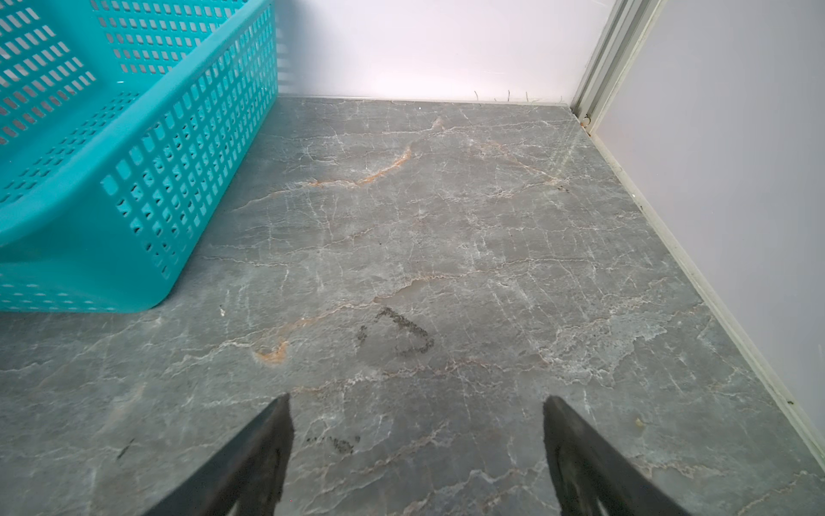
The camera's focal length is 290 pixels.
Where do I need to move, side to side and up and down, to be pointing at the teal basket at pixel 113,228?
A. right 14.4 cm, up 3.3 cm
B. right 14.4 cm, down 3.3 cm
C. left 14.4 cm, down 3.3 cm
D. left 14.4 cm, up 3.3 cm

D

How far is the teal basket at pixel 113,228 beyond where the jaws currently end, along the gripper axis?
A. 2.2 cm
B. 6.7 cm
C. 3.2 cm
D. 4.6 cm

B

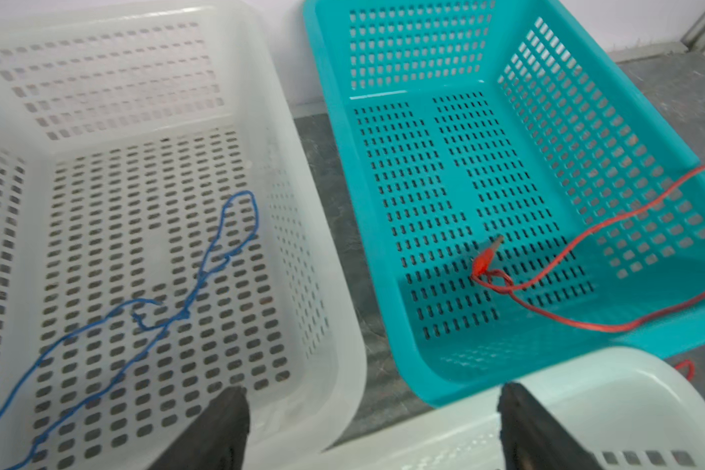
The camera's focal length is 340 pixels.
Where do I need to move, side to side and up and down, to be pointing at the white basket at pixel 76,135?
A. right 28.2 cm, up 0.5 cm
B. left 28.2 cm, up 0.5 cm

B

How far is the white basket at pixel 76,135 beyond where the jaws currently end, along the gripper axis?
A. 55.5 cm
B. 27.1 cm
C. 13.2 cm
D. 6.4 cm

B

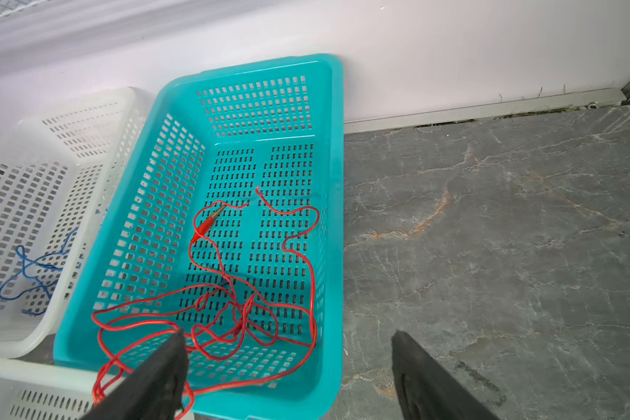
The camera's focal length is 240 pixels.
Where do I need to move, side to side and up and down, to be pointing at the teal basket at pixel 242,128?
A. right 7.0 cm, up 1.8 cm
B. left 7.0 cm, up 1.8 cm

B

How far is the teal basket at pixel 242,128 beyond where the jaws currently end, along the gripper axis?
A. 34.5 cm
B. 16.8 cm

A

